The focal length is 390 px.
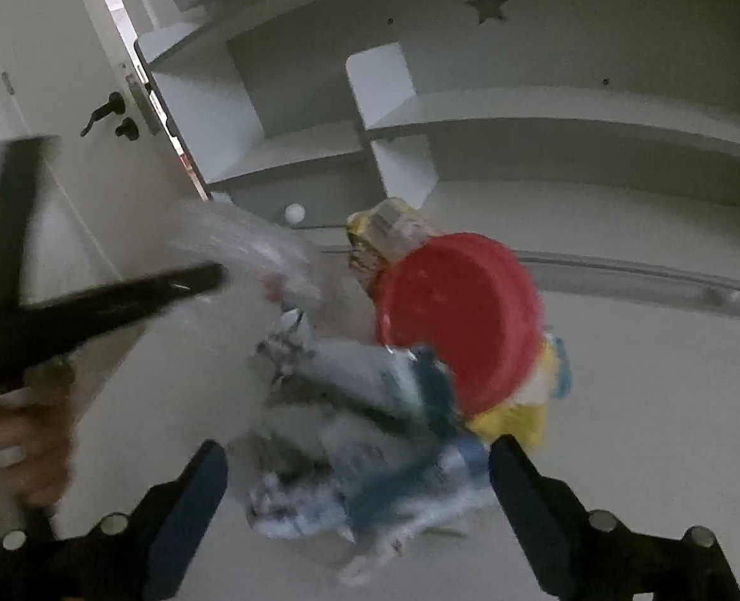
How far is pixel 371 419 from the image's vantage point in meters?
0.136

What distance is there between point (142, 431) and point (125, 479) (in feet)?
0.172

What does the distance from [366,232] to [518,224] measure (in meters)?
0.220

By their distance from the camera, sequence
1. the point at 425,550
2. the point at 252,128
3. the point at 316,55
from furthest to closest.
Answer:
the point at 252,128 > the point at 316,55 > the point at 425,550

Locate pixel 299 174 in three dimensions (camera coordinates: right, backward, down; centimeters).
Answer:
(-7.8, -42.2, -14.5)

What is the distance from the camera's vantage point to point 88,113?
0.609 m

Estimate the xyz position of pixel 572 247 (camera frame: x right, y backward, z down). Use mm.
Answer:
(187, -325, -53)

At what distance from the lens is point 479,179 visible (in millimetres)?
471

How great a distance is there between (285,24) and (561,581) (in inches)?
22.64

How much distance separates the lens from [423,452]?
0.434 feet

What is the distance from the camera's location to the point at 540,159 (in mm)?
414

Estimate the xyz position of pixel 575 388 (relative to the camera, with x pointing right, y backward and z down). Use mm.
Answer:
(134, -223, 54)

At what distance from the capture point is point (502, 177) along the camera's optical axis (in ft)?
1.487

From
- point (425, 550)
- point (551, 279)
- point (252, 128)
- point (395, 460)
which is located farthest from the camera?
point (252, 128)

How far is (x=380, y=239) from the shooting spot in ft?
0.713

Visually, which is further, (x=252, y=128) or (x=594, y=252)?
(x=252, y=128)

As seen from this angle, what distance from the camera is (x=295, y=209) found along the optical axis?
1.490ft

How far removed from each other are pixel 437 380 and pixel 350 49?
45.3cm

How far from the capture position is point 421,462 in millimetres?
132

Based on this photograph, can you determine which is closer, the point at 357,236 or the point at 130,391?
the point at 357,236

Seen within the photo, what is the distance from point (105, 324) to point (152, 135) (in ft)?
2.106

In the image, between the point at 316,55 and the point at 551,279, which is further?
the point at 316,55

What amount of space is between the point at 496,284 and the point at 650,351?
6.80 inches
